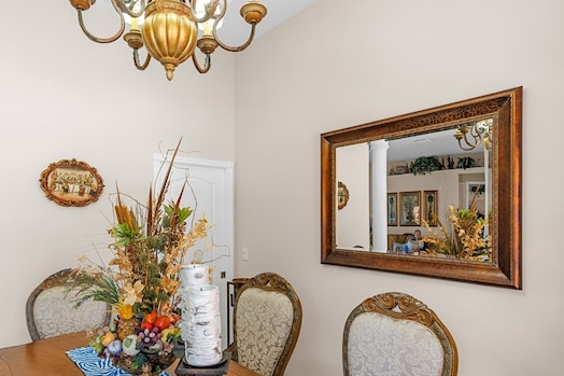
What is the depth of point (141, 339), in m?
1.320
